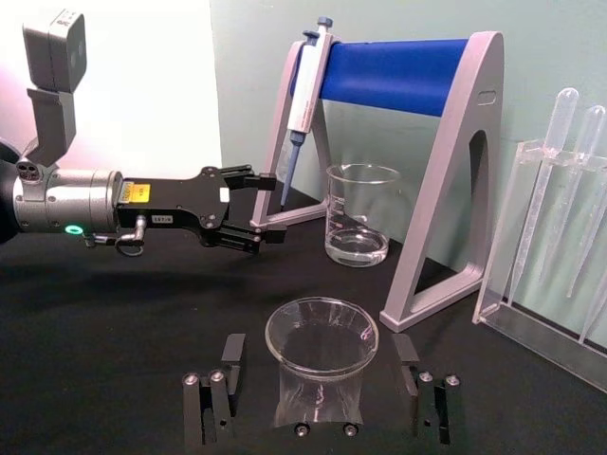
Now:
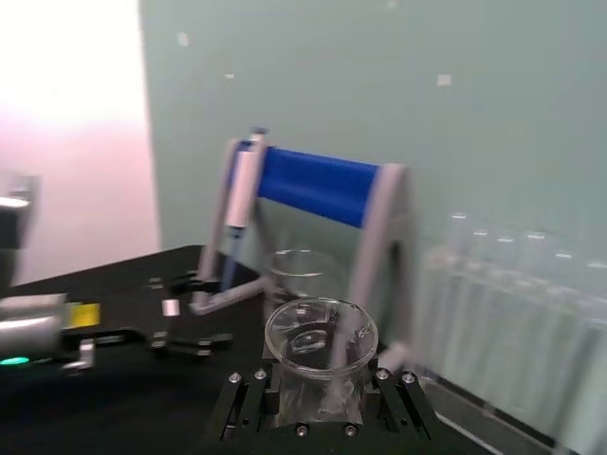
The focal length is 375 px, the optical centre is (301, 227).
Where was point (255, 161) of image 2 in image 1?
[319, 57]
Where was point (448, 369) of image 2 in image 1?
[530, 294]
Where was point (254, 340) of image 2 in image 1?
[311, 256]
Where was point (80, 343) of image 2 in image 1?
[134, 220]
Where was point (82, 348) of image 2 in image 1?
[137, 224]
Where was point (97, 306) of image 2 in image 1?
[151, 186]
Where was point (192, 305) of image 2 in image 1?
[249, 222]
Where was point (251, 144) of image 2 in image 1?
[316, 37]
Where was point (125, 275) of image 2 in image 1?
hidden
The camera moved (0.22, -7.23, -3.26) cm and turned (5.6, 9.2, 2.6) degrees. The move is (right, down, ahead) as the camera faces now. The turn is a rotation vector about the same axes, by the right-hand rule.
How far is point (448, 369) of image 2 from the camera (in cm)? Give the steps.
Same point in image 1: (530, 294)
Lens distortion: small
Without the rotation = (530, 294) rotated by (-5.6, -9.2, -2.6) degrees = (461, 317)
Disparity in y = 317 − 369 = -52 px
Pixels from centre = 317 − 227 = 90 px
Depth = (focal length × move down − pixels from centre × move ahead) / disparity = (375 × (-7.23) − 90 × (-3.26)) / (-52) = (-2711.25 − (-293.4)) / (-52) = -2417.85 / (-52) = 46.5 cm
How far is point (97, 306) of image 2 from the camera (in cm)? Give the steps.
Same point in image 1: (151, 186)
Lens distortion: small
Without the rotation = (151, 186) rotated by (-5.6, -9.2, -2.6) degrees = (76, 230)
Disparity in y = 230 − 306 = -76 px
Pixels from centre = 230 − 227 = 3 px
Depth = (focal length × move down − pixels from centre × move ahead) / disparity = (375 × (-7.23) − 3 × (-3.26)) / (-76) = (-2711.25 − (-9.78)) / (-76) = -2701.47 / (-76) = 35.5 cm
